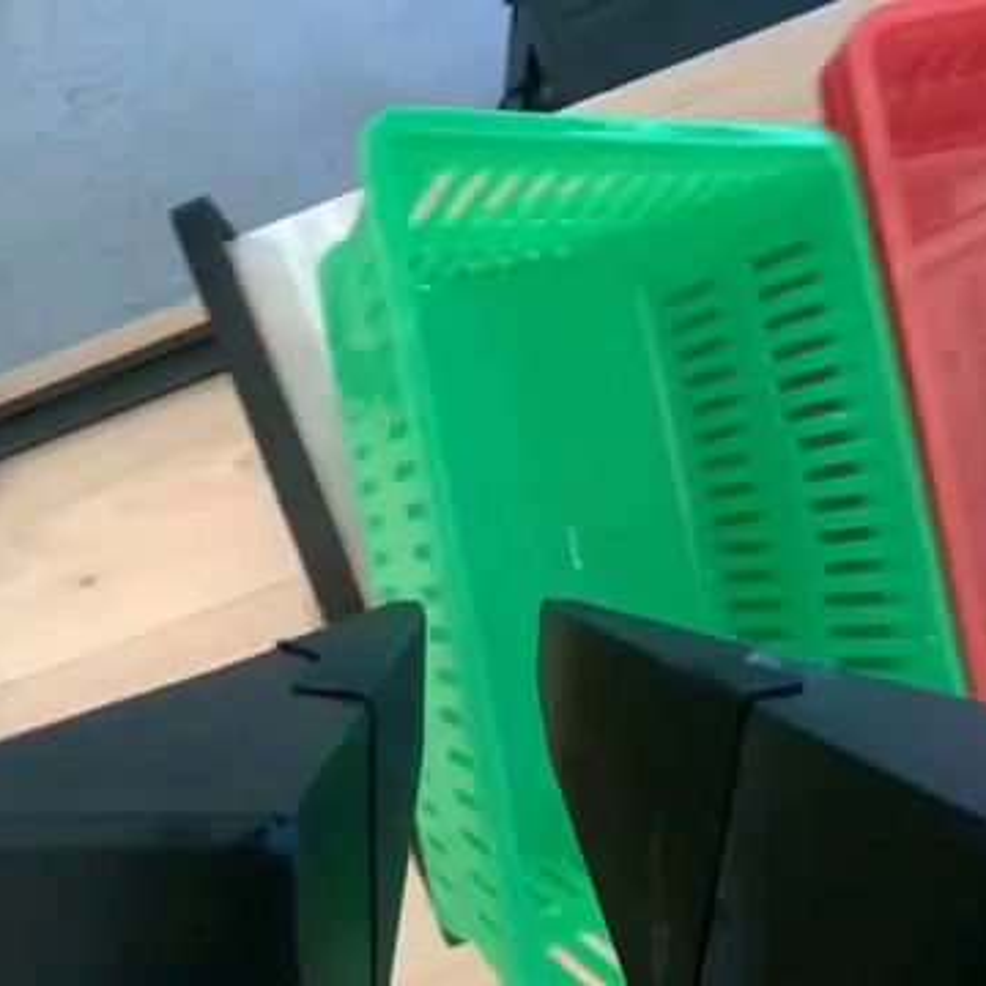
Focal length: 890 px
In this image, should the gripper shift left or right to narrow the gap between itself and the green basket at (625, 420)?
[1] right
[2] left
1

Would the fingertips go beyond being level with the green basket at (625, 420) if the gripper moved 8.8 inches the way it points?
[1] Yes
[2] No
1

